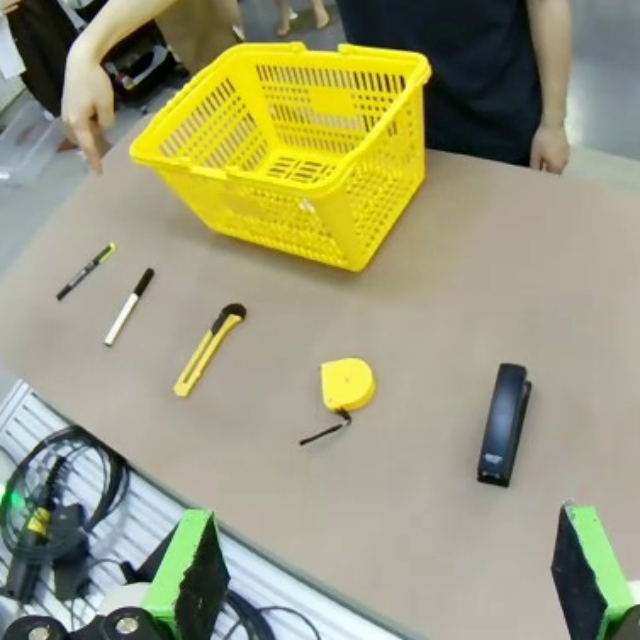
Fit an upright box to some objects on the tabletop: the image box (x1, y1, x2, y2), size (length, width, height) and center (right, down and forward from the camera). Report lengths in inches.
- black stapler: [477, 363, 531, 487]; [4.3, 1.3, 2.2]; [7.2, 4.2, 22.8] in

